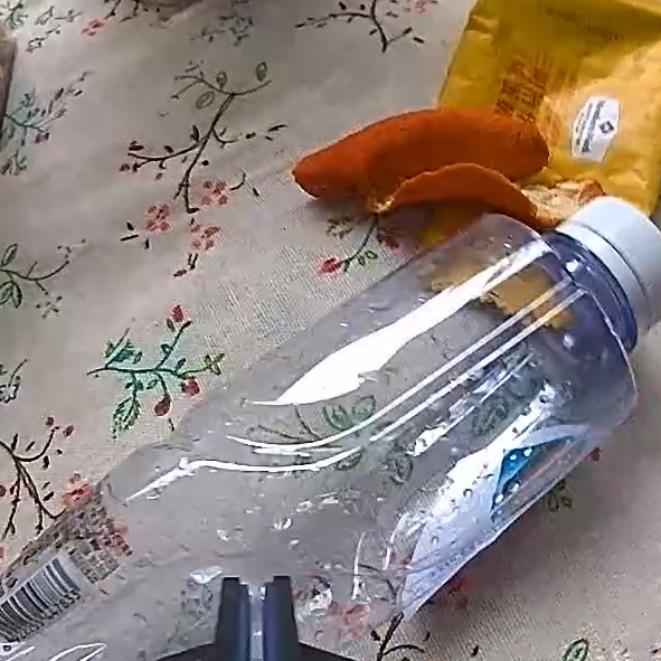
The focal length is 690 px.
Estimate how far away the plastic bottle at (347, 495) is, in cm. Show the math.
True size ≈ 5.8 cm
Edges: (254, 365), (423, 601)
Size in pixels = √((423 - 254)² + (601 - 365)²) = 290 px
Distance from the camera = focal length × true size / size in pixels = 690 × 5.8 / 290 = 13.8 cm
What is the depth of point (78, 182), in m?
0.22
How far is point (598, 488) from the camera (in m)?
0.15
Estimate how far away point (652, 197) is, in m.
0.16
